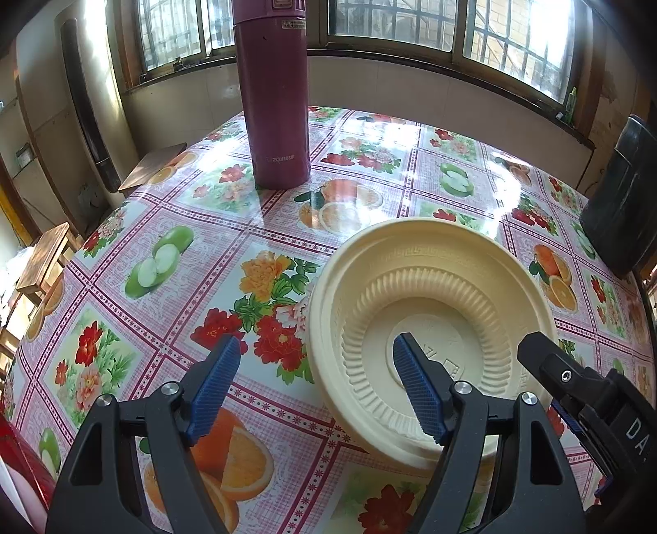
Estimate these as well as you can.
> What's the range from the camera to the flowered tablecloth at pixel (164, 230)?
0.216 m.
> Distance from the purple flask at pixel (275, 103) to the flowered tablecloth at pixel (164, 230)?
0.158 m.
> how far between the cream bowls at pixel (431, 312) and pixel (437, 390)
0.092 m.
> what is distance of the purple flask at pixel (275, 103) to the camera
0.185 m.
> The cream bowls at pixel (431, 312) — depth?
0.156 m.
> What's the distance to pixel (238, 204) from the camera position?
0.236 m.
